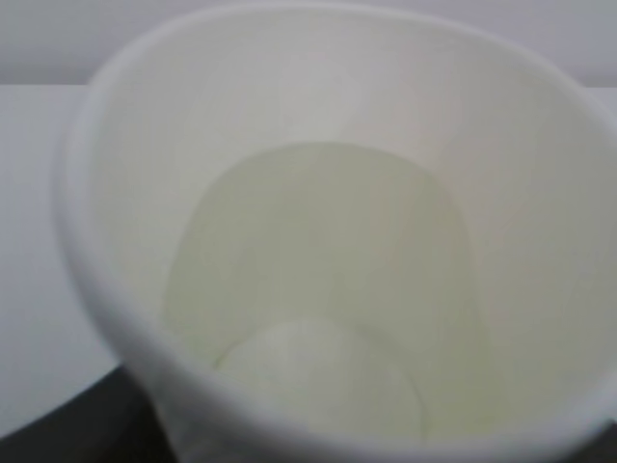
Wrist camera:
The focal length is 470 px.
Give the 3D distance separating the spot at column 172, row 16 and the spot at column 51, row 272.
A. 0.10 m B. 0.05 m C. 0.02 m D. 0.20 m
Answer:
D
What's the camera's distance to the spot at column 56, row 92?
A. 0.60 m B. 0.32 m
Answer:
B
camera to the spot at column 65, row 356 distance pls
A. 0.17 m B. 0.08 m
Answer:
A
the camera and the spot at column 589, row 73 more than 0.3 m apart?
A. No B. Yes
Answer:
B
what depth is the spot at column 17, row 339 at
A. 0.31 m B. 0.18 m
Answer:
B
